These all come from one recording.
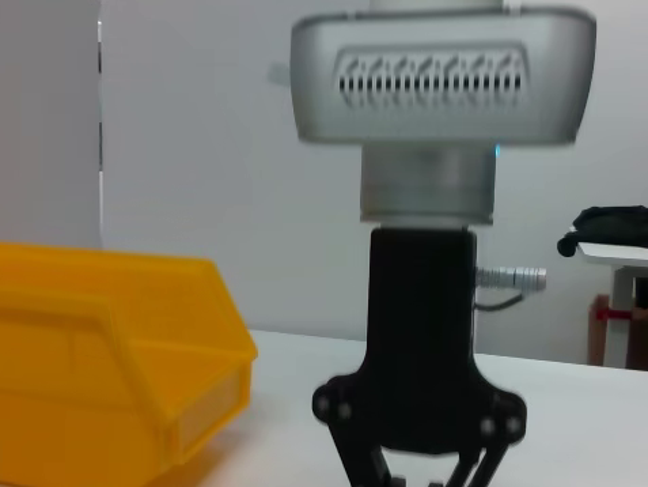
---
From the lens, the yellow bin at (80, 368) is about 426 mm away.
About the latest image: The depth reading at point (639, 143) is 2288 mm.
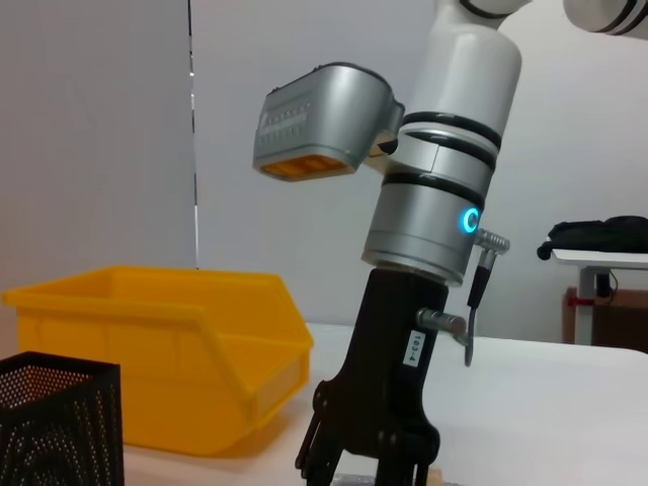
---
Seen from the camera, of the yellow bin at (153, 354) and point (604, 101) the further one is point (604, 101).
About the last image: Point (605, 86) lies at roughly 2180 mm from the camera.
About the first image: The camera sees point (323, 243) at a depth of 820 mm.
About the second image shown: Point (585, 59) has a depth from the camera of 2183 mm.
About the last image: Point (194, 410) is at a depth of 447 mm.
